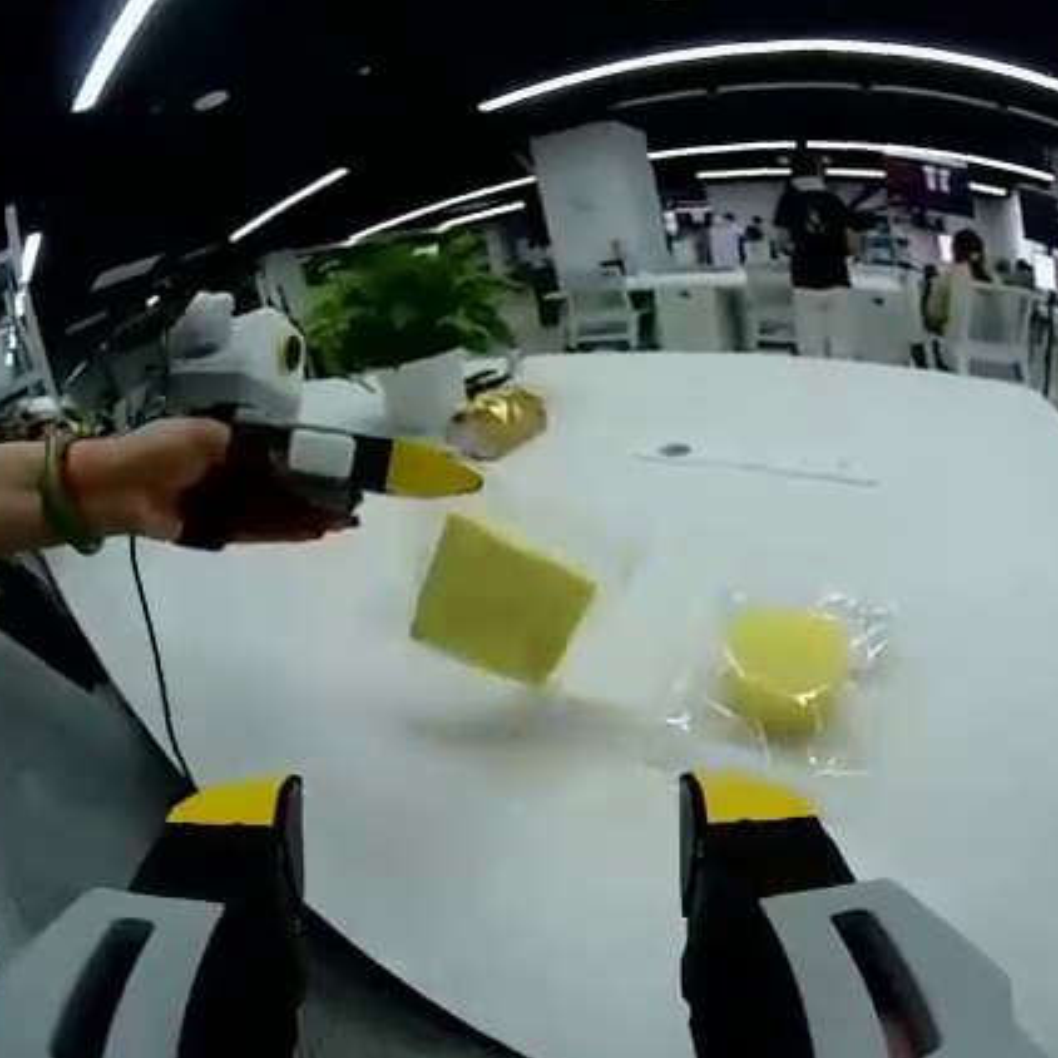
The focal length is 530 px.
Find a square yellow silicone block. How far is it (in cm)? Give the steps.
Pixel: (505, 597)
Endpoints: (427, 570), (569, 638)
Size in pixels = √((569 - 427)² + (638 - 570)²) = 157 px
Actual size ≈ 8.7 cm
Depth = focal length · actual size / size in pixels = 530 · 8.7 / 157 = 29.4 cm
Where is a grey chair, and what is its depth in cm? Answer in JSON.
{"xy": [61, 785], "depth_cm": 23.7}
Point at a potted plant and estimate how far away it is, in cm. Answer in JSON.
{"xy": [399, 309], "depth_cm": 70.8}
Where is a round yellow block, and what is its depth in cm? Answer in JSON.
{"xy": [785, 663], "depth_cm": 25.8}
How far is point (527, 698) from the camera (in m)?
0.34
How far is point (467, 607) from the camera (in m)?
0.28
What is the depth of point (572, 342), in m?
3.49
